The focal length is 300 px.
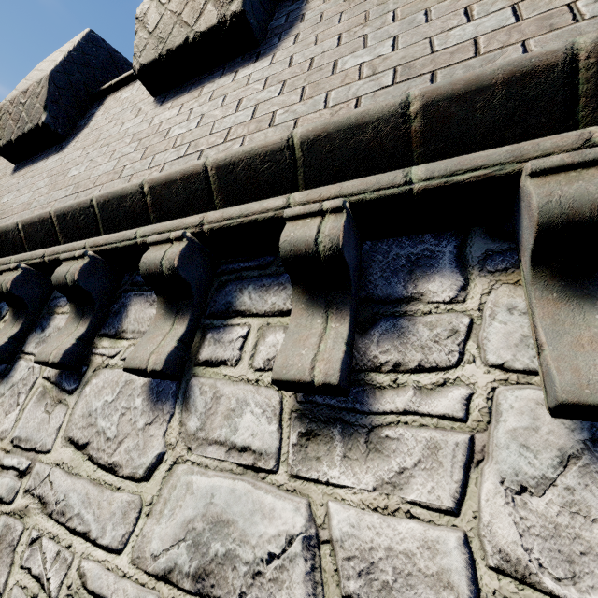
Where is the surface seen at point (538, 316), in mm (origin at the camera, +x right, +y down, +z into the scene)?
(856, 62, 1068)

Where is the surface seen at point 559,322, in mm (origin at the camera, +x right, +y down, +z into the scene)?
(898, 82, 1032)

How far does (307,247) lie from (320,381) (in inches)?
23.6

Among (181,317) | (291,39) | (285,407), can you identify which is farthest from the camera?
(291,39)

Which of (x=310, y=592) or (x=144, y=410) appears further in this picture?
(x=144, y=410)

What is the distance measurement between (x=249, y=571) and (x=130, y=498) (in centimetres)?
75

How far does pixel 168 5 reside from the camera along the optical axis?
2.83 meters

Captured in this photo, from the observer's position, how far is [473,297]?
128 centimetres

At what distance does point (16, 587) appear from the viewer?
1.54 meters

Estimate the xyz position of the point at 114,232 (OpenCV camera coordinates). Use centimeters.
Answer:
(-148, -54, 239)

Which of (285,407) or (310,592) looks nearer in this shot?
(310,592)

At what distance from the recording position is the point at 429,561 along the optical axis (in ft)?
3.15

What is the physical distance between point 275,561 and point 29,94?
5.76m

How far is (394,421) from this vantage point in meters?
1.18

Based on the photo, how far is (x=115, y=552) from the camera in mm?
1408

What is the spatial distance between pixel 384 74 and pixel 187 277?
161 centimetres

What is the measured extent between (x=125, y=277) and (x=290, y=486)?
6.90 ft

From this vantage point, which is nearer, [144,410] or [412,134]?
[412,134]

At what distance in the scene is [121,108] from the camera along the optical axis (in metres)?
3.52

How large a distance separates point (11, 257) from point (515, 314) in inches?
160

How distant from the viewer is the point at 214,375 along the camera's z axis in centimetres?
165

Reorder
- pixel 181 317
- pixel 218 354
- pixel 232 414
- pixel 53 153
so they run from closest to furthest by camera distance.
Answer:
pixel 232 414 < pixel 218 354 < pixel 181 317 < pixel 53 153

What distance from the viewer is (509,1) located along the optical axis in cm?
150
